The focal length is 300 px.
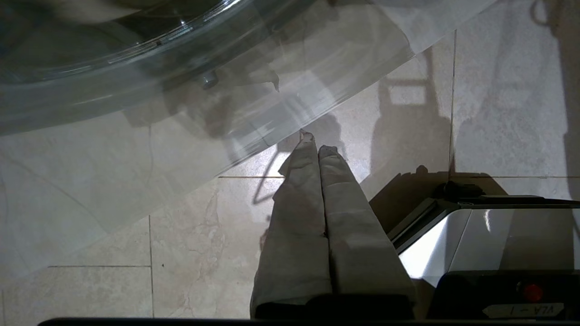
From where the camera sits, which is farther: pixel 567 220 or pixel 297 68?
pixel 297 68

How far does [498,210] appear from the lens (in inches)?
16.07

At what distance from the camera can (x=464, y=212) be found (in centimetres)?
40.7

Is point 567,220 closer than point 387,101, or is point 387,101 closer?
point 567,220

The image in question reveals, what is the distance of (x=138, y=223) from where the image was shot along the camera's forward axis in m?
0.660

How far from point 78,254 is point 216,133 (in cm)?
42.2

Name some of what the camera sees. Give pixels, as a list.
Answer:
- curved clear glass door bowl (136, 59)

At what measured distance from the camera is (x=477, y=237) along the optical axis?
1.345ft

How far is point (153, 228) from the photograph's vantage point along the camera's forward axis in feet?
2.167

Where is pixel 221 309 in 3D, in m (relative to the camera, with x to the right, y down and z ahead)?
(-0.159, 0.328, 0.675)

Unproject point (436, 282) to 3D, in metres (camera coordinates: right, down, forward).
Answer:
(0.209, 0.165, 0.418)

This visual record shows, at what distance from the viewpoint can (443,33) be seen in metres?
0.631

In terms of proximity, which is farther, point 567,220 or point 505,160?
point 505,160

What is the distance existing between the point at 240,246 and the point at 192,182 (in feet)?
0.594

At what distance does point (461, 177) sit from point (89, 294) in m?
0.886

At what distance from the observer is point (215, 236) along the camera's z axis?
0.663 metres

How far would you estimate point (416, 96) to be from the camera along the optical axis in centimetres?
64.3

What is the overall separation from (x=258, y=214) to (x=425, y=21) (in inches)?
21.72
